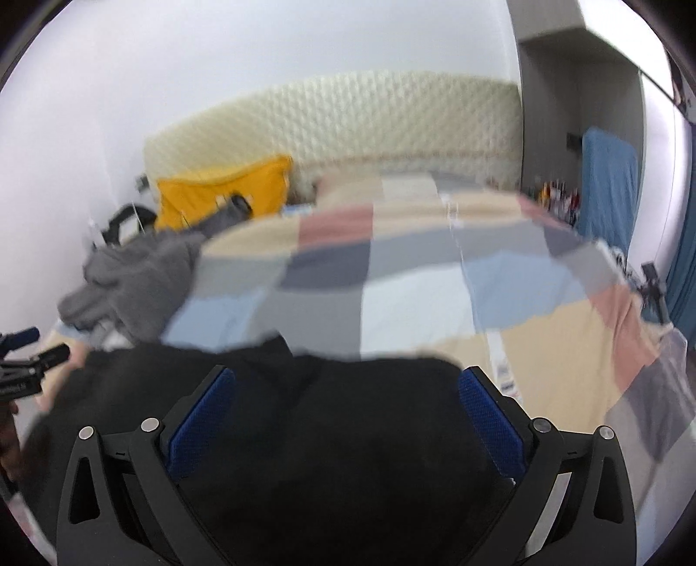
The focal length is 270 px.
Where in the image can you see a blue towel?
(609, 183)

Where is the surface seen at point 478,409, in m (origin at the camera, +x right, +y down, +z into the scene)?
(0.055, 0.049, 0.093)

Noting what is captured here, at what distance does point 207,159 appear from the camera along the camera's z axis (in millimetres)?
937

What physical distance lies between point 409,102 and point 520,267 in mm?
744

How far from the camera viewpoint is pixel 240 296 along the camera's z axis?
1.666ft

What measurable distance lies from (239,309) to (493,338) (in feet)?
1.421

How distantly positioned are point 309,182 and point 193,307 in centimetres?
69.1

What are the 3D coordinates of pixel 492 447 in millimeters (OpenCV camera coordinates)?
(55, 59, 77)

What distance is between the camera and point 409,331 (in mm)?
383

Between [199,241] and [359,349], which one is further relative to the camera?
[199,241]

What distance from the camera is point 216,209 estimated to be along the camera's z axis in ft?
2.709

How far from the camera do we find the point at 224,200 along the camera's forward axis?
89.0 cm

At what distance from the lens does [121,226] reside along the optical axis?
1038 millimetres

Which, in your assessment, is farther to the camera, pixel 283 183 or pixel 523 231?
pixel 283 183

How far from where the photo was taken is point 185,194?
2.948 ft

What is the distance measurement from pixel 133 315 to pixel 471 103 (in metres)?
1.237

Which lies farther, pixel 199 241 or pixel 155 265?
pixel 199 241

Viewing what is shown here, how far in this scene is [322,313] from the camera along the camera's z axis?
1.449 feet
